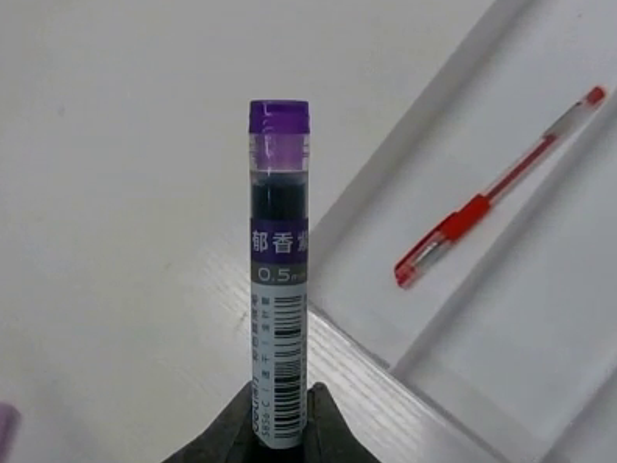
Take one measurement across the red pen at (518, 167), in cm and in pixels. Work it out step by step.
Actual size ≈ 15.0 cm
Edges: (396, 280), (603, 89)
Size in pixels = √((603 - 396)² + (280 - 89)²) = 282 px
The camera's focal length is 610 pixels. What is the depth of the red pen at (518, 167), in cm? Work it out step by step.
Distance from the camera = focal length · actual size / size in pixels = 610 · 15.0 / 282 = 32.4 cm
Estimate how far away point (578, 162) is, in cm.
32.6
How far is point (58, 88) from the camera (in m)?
0.444
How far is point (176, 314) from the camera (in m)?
0.383
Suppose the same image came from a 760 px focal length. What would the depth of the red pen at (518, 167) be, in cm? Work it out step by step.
Distance from the camera = focal length · actual size / size in pixels = 760 · 15.0 / 282 = 40.4 cm
